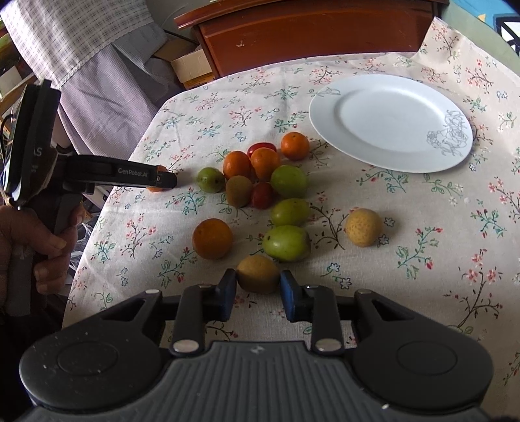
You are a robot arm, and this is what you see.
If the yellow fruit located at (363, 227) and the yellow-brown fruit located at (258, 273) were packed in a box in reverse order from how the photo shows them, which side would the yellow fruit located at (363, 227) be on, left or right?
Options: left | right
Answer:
left
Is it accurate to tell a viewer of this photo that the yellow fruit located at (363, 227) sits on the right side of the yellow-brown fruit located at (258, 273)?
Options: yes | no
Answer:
yes
